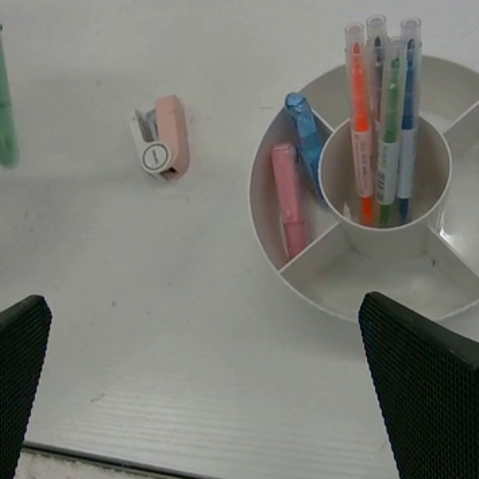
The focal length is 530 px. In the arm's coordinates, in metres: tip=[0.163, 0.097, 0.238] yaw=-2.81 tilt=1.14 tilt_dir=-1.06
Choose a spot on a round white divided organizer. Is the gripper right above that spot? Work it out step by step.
Round white divided organizer: at (478, 203)
Where the gripper would land: (331, 330)
Error right in the image ≈ 0.094 m
Error up in the image ≈ 0.070 m
Image right, in the arm's axes = (cos(yaw), sin(yaw)) = (cos(-2.81), sin(-2.81)) = (-0.946, -0.326)
Image up, in the arm's axes = (-sin(yaw), cos(yaw)) = (0.326, -0.946)
Move = error right * image right + error up * image up = 0.094 * (-0.946, -0.326) + 0.070 * (0.326, -0.946) = (-0.066, -0.097) m
Target = tip + move = (0.163, 0.097) + (-0.066, -0.097) = (0.097, 0.000) m
Length of the move = sqrt((-0.066)^2 + (-0.097)^2) = 0.117 m
Lined up (within 0.02 m)? 0.117 >= 0.02, so no
